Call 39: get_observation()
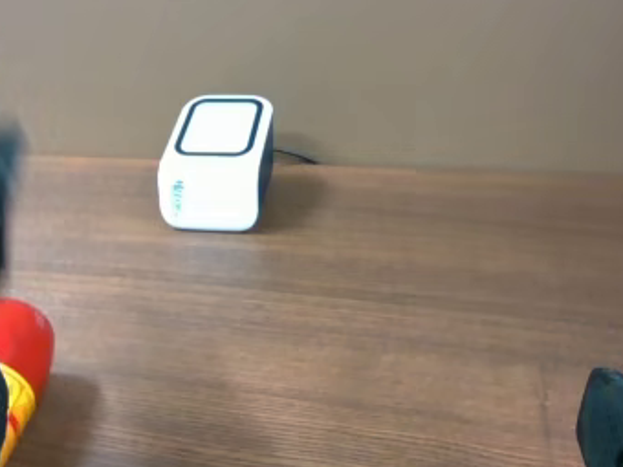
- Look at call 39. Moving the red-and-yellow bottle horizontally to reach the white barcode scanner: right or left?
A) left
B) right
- B
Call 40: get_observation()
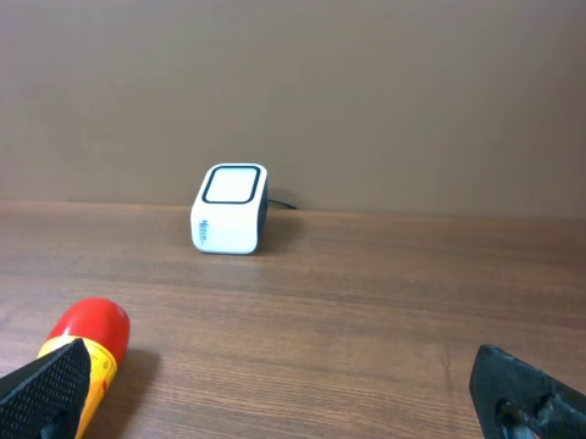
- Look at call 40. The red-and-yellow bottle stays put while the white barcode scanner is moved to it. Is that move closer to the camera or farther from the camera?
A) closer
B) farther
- A
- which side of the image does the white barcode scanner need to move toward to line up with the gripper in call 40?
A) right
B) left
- A
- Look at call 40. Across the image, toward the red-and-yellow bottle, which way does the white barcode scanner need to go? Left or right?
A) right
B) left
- B
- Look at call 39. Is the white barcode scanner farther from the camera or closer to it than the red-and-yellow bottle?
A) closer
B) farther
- B
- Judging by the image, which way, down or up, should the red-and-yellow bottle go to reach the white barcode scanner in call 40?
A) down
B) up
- B
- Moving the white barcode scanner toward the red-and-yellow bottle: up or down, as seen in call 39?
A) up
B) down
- B
